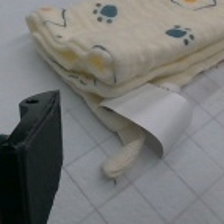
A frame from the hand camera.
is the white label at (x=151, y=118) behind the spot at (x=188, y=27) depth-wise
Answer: No.
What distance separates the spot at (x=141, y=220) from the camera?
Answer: 0.143 meters.
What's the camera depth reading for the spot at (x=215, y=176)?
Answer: 0.159 meters.
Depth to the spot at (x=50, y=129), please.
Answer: 0.086 meters.
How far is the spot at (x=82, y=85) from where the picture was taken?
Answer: 0.166 meters.
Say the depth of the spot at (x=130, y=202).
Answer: 0.147 meters.
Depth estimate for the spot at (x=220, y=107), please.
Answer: 0.184 meters.
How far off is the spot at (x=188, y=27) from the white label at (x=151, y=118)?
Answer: 0.059 meters.
